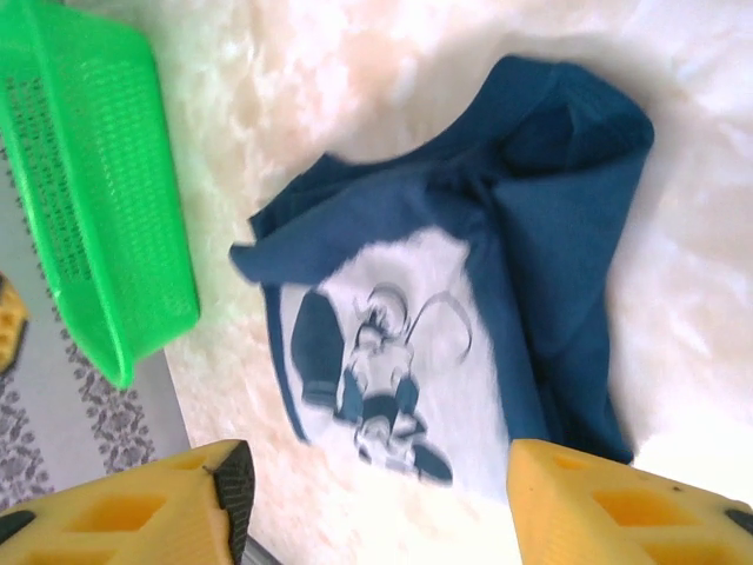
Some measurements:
Prompt: What's the distance between the gripper's fingertips and the navy t-shirt at (471, 306) in cm? No need to be exact. Answer in JSON.
Response: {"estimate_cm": 11}

Prompt: Is the basket at (81, 177) to the gripper's left or to its right? Answer in JSON.
Response: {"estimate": "left"}

Prompt: The basket at (81, 177): still ahead of the fingertips after they advance 10cm in the direction they face? Answer in JSON.
Response: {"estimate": true}

